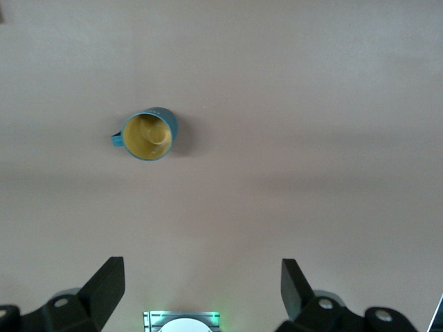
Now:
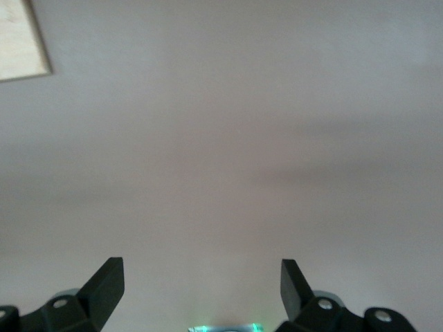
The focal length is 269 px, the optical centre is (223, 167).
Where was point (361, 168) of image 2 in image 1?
[332, 158]
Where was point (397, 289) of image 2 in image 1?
[359, 286]
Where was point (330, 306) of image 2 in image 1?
on the gripper
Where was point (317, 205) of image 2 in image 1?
[283, 193]
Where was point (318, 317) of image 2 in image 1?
on the gripper
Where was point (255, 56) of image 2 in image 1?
[227, 26]
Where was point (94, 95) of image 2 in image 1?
[50, 53]
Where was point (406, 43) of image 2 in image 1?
[387, 29]
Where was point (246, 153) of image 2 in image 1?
[212, 132]
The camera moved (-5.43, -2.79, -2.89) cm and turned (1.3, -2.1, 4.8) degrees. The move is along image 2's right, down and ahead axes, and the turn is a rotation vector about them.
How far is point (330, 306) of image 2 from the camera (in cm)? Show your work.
In image 1: it moves with the camera, so can't triangulate
Depth by eye ~ 10.1 cm
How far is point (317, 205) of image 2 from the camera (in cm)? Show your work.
In image 1: (283, 193)
Lens distortion: small
Without the rotation = (283, 193) rotated by (-1.3, 2.1, -4.8) degrees = (296, 194)
Shift in x = 296 - 317 = -21 px
Pixels from centre = 296 - 223 = 73 px
Depth = (focal length * move right - pixels from centre * move ahead) / shift = (269 * (-5.43) - 73 * (-2.89)) / (-21) = (-1460.67 - (-210.97)) / (-21) = -1249.7 / (-21) = 59.5 cm
